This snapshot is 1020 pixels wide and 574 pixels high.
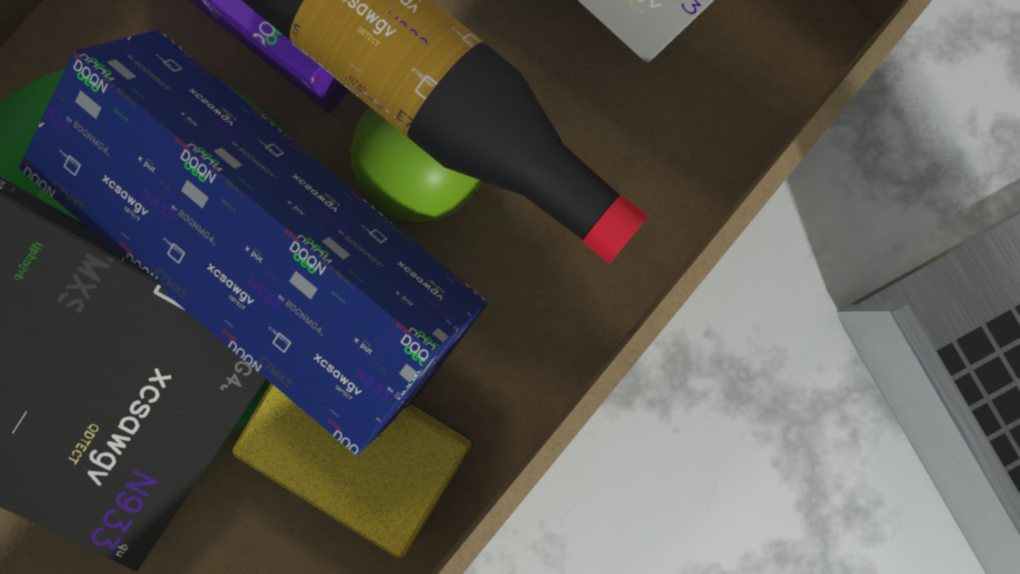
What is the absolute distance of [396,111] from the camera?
2.053 feet

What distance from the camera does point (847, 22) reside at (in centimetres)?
75.3

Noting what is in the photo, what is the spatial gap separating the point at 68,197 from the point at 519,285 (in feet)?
0.81

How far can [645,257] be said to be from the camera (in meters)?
0.74

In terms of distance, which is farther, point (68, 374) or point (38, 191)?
point (38, 191)

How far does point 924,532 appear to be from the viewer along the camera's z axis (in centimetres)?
72.6

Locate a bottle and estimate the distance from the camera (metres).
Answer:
[456, 104], 0.613 metres

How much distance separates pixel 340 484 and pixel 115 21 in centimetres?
30.1

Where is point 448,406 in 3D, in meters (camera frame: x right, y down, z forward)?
(-0.034, 0.067, 0.731)

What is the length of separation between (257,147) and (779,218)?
0.30 m

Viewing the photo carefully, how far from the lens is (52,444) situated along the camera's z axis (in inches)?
26.15

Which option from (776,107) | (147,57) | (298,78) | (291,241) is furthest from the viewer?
(776,107)

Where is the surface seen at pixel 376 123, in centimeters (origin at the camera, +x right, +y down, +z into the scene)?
(-6.9, -8.5, 67.5)

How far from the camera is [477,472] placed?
72.7cm

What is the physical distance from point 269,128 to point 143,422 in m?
0.16

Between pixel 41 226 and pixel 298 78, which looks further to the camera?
pixel 298 78

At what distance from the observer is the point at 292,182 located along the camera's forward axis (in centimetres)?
64.9

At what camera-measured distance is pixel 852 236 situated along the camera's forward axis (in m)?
0.74

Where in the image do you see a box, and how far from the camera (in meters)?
(249, 234), 0.625 meters
